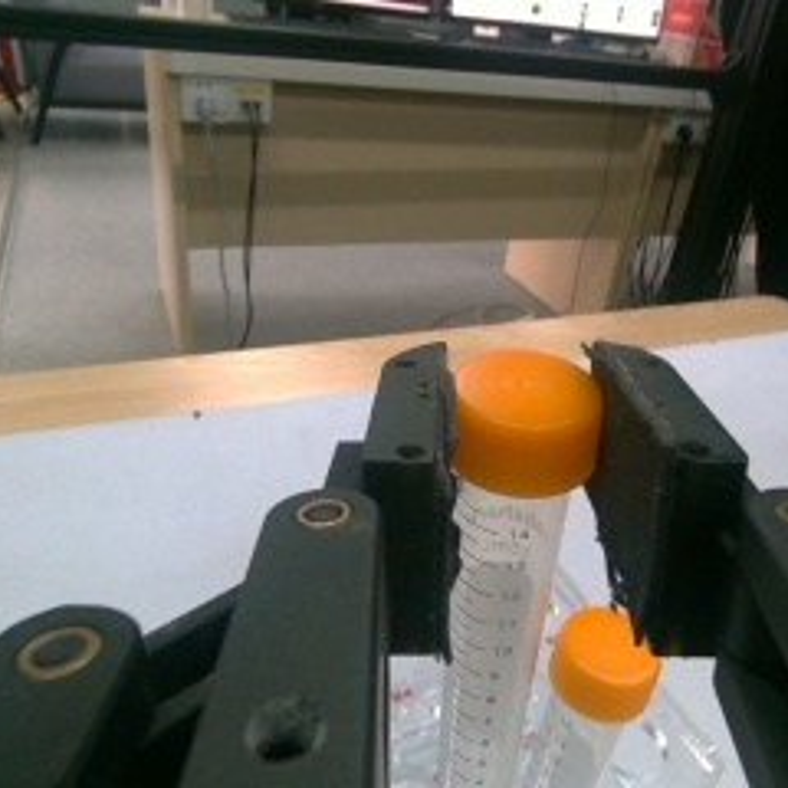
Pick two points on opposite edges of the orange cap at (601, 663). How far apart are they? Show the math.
Real size ≈ 2.0 cm
Edges: (555, 645), (655, 685)
Apparent size = √((655 - 555)² + (685 - 645)²) = 108 px
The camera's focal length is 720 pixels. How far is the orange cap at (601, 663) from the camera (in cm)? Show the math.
Distance from the camera = focal length × real size / apparent size = 720 × 2.0 / 108 = 13.3 cm
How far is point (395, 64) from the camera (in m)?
1.16
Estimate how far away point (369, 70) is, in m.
1.44
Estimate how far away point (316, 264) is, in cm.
236.6
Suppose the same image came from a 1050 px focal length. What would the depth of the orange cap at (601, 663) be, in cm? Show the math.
Distance from the camera = focal length × real size / apparent size = 1050 × 2.0 / 108 = 19.4 cm
